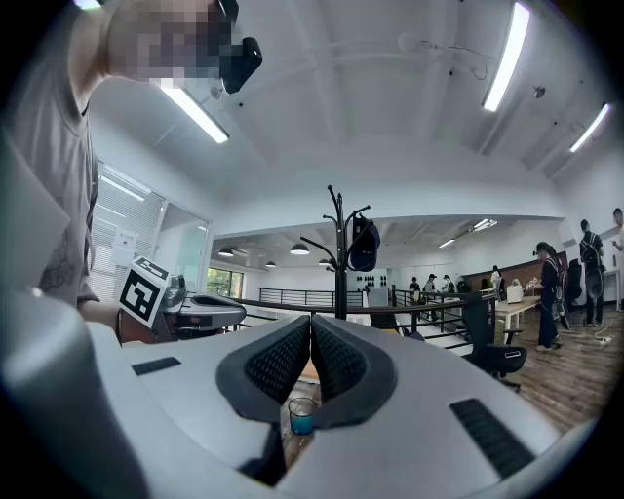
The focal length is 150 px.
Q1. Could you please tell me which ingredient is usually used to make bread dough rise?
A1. Yeast

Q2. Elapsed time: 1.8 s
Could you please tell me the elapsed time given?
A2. 1.8 s

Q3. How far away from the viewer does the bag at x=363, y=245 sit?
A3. 70 centimeters

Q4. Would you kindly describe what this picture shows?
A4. A fisheye view past a gripper's two dark jaws shows a bright indoor room with a black coat stand, railings, a person close by on the left and several people standing in the background.

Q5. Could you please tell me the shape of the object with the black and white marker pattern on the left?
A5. Cube-shaped

